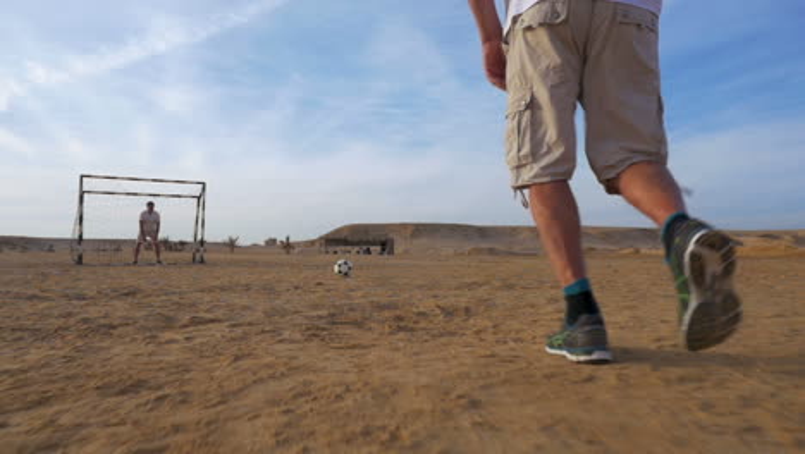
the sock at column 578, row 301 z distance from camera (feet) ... 5
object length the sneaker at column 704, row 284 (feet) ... 1
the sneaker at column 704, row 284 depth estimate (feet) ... 4
